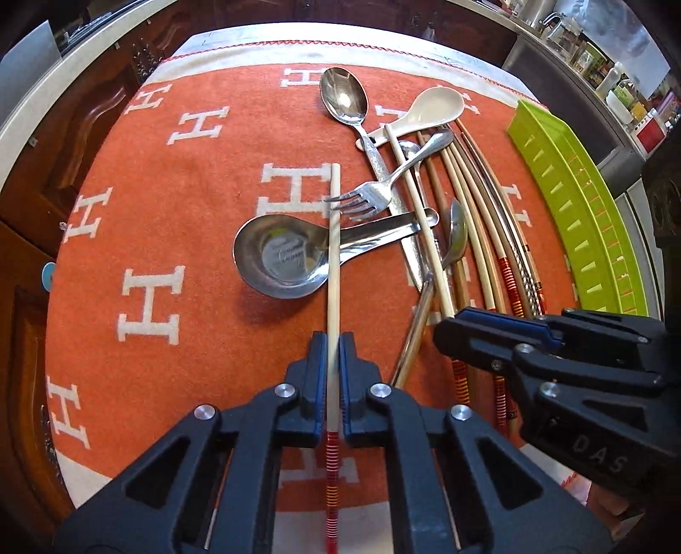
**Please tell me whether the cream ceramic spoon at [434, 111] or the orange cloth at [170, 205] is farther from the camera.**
the cream ceramic spoon

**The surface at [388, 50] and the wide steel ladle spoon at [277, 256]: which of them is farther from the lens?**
the surface at [388, 50]

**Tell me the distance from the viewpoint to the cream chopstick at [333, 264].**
138 millimetres

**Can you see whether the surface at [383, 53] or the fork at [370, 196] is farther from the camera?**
the surface at [383, 53]

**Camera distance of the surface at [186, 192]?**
151 millimetres

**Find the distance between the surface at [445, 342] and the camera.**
114 millimetres

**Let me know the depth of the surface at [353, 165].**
172 millimetres

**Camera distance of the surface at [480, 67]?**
314 millimetres

